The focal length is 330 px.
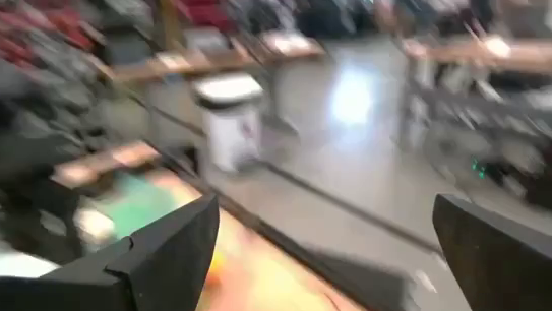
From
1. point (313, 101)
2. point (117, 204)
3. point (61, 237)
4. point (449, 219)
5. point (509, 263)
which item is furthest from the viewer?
point (313, 101)

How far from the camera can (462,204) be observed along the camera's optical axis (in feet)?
0.293

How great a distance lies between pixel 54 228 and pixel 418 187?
7.094 feet

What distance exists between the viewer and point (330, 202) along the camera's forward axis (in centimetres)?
201.6

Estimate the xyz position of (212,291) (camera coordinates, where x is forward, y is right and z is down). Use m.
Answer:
(0.487, -0.092, 0.199)

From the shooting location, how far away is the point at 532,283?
6.4 cm

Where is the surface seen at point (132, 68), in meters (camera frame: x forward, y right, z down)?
(2.131, -0.914, -0.557)

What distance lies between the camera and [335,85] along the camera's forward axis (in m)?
4.088

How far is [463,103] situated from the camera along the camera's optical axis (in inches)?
93.52

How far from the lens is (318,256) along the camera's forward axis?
1.706 ft

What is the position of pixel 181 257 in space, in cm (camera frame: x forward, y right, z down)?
(8.0, -2.3, 2.5)

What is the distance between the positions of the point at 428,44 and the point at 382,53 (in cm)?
259.7

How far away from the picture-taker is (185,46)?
2.513 metres

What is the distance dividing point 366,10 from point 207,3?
2.345 metres

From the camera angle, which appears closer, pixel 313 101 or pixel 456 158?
pixel 456 158

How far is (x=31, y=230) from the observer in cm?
32.0

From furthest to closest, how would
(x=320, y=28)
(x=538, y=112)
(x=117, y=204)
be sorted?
(x=320, y=28) > (x=538, y=112) > (x=117, y=204)

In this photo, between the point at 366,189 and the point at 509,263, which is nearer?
the point at 509,263

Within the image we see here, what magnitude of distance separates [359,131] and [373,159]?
532 mm

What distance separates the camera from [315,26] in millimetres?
4433

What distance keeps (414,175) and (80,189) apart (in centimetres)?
225.3

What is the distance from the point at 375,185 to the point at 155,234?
2221mm

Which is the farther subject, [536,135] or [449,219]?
[536,135]
